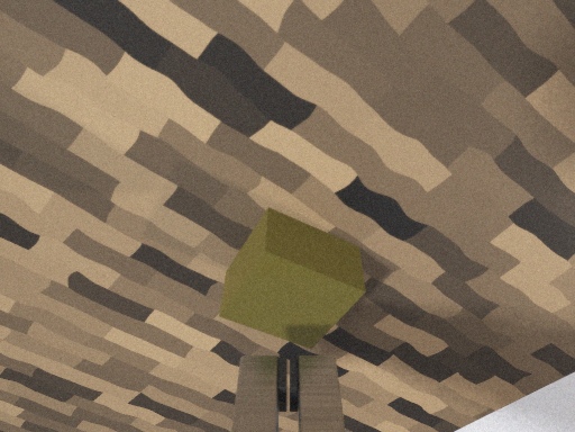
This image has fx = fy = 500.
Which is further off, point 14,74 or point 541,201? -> point 541,201
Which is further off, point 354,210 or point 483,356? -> point 483,356
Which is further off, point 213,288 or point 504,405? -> point 504,405
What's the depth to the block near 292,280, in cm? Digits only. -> 17
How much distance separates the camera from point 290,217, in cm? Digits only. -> 19
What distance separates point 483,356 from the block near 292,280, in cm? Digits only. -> 12
